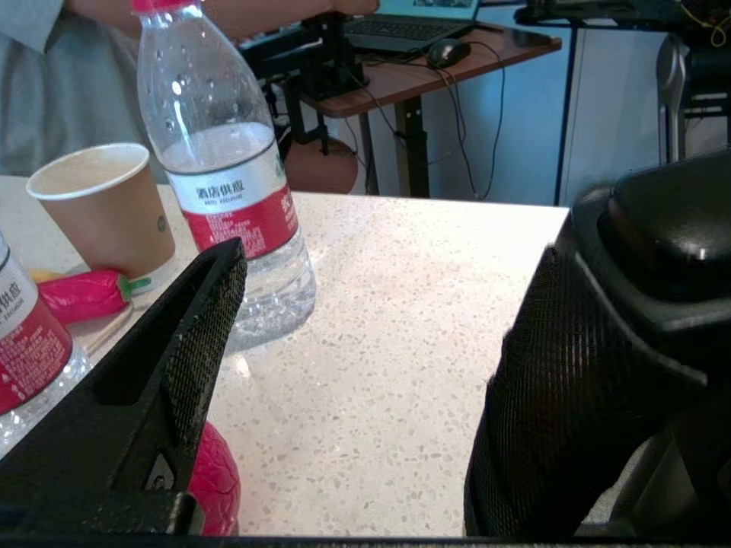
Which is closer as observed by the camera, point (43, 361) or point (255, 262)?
point (43, 361)

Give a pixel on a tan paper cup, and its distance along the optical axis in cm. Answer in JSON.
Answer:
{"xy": [102, 205], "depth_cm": 33.0}

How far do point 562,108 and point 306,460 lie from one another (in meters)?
1.472

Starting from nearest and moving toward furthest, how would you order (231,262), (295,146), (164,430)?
(164,430), (231,262), (295,146)

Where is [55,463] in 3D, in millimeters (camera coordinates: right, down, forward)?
(-41, 25, 67)

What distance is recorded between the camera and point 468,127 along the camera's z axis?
1.586 meters

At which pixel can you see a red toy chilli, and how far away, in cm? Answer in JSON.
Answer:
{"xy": [80, 294], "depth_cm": 34.3}

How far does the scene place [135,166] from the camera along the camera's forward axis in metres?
0.363

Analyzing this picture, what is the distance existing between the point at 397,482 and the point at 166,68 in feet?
0.743

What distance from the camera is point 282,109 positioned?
968 mm

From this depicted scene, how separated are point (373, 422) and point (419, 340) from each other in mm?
65

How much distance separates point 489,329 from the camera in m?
0.305

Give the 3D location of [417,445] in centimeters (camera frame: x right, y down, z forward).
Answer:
(2.7, 8.8, 24.9)

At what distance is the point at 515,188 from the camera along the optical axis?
1.668 m

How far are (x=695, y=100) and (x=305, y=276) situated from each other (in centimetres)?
107.0

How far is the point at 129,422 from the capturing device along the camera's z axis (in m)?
0.073

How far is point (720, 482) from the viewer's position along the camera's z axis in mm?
71

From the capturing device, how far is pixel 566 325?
0.225 ft

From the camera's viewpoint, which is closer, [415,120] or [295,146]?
[295,146]
